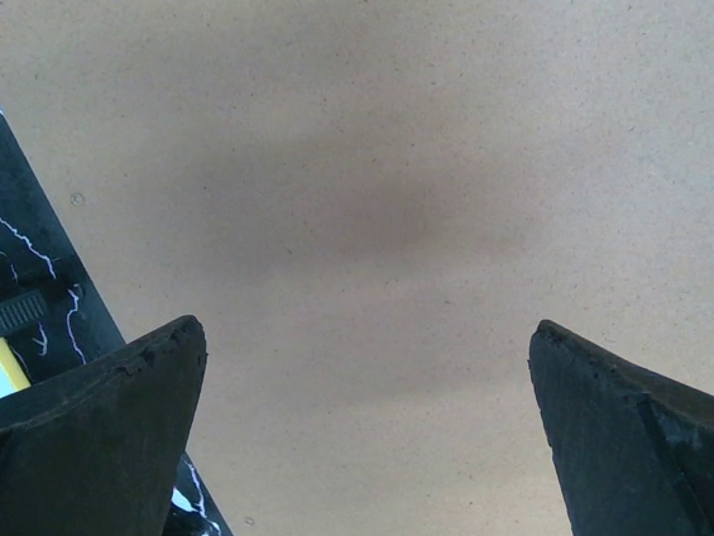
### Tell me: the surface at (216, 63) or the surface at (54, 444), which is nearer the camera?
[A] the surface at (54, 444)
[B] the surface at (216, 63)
[A]

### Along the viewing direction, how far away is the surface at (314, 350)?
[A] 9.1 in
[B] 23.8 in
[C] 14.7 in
[A]

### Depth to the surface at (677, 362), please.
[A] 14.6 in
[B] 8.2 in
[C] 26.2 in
[B]

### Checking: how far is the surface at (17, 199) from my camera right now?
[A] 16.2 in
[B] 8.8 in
[B]

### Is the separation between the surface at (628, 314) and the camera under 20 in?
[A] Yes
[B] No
[A]

